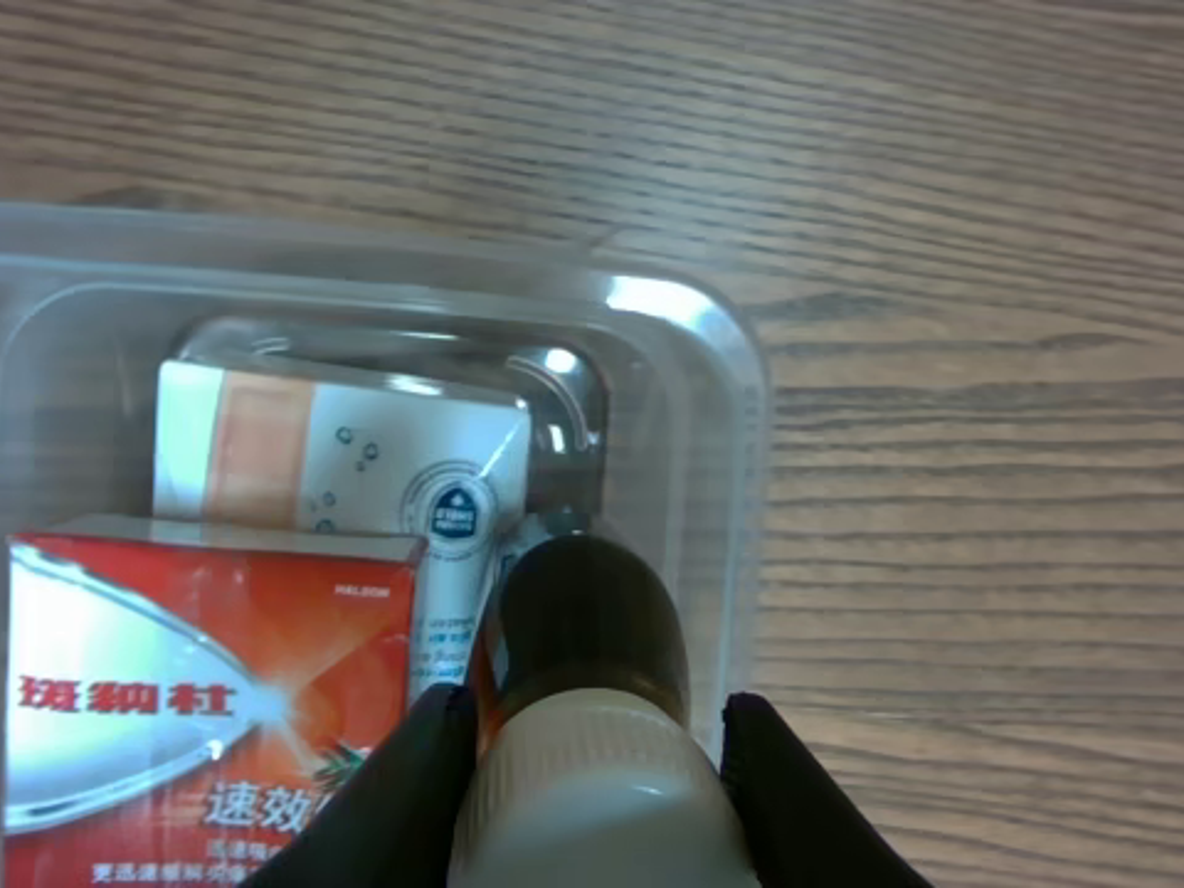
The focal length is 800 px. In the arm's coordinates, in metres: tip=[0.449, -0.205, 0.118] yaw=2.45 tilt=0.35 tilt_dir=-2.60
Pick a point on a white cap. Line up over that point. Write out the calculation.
White cap: at (595, 810)
Spot straight below the gripper: (583, 729)
Gap right in the picture ≈ -0.002 m
Gap up in the picture ≈ 0.004 m
Picture right, in the arm's axes = (cos(yaw), sin(yaw)) = (cos(2.45), sin(2.45)) = (-0.770, 0.638)
Picture up, in the arm's axes = (-sin(yaw), cos(yaw)) = (-0.638, -0.770)
Move = gap right * picture right + gap up * picture up = -0.002 * (-0.770, 0.638) + 0.004 * (-0.638, -0.770) = (-0.001, -0.004) m
New position = tip + move = (0.449, -0.205) + (-0.001, -0.004) = (0.448, -0.209) m
Length of the move = sqrt((-0.001)^2 + (-0.004)^2) = 0.004 m
Lined up before moving (within 0.02 m)? 0.004 < 0.02, so yes
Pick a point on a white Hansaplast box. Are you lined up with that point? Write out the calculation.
White Hansaplast box: at (304, 445)
Spot straight below the gripper: (583, 729)
Gap right in the picture ≈ -0.049 m
Gap up in the picture ≈ 0.025 m
Picture right, in the arm's axes = (cos(yaw), sin(yaw)) = (cos(2.45), sin(2.45)) = (-0.770, 0.638)
Picture up, in the arm's axes = (-sin(yaw), cos(yaw)) = (-0.638, -0.770)
Move = gap right * picture right + gap up * picture up = -0.049 * (-0.770, 0.638) + 0.025 * (-0.638, -0.770) = (0.022, -0.051) m
New position = tip + move = (0.449, -0.205) + (0.022, -0.051) = (0.471, -0.256) m
Length of the move = sqrt(0.022^2 + (-0.051)^2) = 0.056 m
Lined up (within 0.02 m)? 0.056 >= 0.02, so no
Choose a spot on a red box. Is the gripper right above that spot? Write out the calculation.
Red box: at (205, 669)
Spot straight below the gripper: (583, 729)
Gap right in the picture ≈ -0.062 m
Gap up in the picture ≈ -0.013 m (measured parallel to the ground, though from here the point appears above the landing spot)
Picture right, in the arm's axes = (cos(yaw), sin(yaw)) = (cos(2.45), sin(2.45)) = (-0.770, 0.638)
Picture up, in the arm's axes = (-sin(yaw), cos(yaw)) = (-0.638, -0.770)
Move = gap right * picture right + gap up * picture up = -0.062 * (-0.770, 0.638) + (-0.013) * (-0.638, -0.770) = (0.056, -0.030) m
New position = tip + move = (0.449, -0.205) + (0.056, -0.030) = (0.505, -0.235) m
Length of the move = sqrt(0.056^2 + (-0.030)^2) = 0.064 m
Lined up (within 0.02 m)? 0.064 >= 0.02, so no
